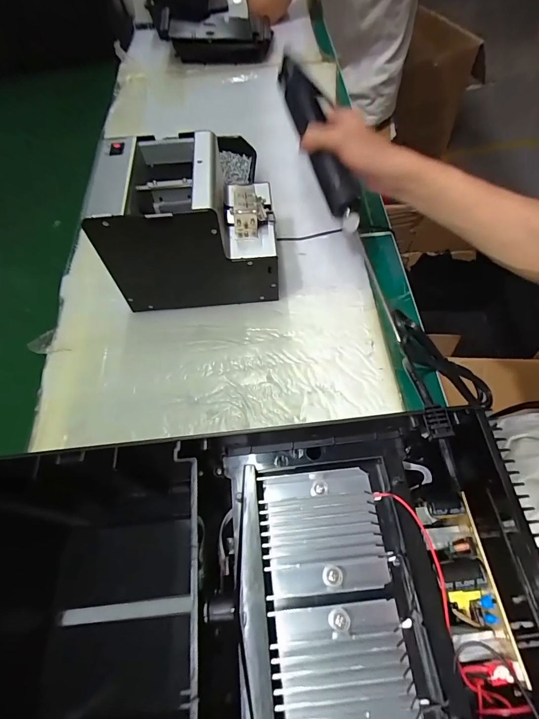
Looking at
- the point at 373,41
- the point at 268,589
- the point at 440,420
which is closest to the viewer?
the point at 268,589

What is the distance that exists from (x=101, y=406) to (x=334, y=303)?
11.37 inches

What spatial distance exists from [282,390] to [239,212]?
19.5cm

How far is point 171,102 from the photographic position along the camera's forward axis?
0.705 m

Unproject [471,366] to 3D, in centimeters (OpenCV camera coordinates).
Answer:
(43.5, 1.5, 79.3)

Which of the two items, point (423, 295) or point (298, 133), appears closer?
point (298, 133)

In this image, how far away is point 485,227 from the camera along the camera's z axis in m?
0.380

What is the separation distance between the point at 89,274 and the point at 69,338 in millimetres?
96

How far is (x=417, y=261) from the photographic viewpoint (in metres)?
1.188

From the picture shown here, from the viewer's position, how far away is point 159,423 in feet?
1.245

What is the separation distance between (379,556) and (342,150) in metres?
0.377

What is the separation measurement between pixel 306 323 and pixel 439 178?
0.200 metres

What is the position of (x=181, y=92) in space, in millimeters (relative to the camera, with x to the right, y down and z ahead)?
(-169, -510, 704)

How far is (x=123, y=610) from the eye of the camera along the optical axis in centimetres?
30.0

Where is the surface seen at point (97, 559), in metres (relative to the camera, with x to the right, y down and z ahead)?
(-0.149, 0.172, 0.318)

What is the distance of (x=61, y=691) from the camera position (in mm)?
271

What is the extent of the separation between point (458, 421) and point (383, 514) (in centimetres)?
7.7

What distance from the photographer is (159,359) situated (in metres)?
0.419

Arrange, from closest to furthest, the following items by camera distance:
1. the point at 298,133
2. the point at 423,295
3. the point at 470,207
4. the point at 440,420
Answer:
the point at 440,420
the point at 470,207
the point at 298,133
the point at 423,295

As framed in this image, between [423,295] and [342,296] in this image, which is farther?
[423,295]

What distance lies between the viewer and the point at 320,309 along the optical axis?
0.443 m

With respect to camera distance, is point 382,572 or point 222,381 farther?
point 222,381

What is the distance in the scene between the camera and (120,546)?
32.5cm
